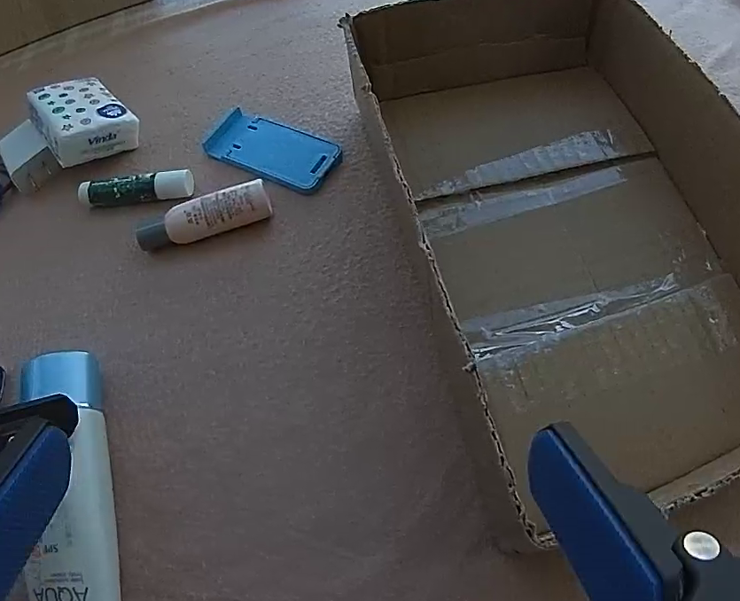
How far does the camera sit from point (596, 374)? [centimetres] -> Estimated at 22.3 cm.
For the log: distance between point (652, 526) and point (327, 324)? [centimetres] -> 18.8 cm or so.
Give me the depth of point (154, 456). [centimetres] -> Close to 22.4 cm.
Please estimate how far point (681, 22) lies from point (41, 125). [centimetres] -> My estimate is 47.9 cm.
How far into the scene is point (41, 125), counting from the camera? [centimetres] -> 29.0 cm, roughly.
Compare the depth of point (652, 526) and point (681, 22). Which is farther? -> Point (681, 22) sits farther back.
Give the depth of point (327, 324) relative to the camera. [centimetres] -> About 25.0 cm.
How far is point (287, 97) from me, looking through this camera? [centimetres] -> Estimated at 32.5 cm.
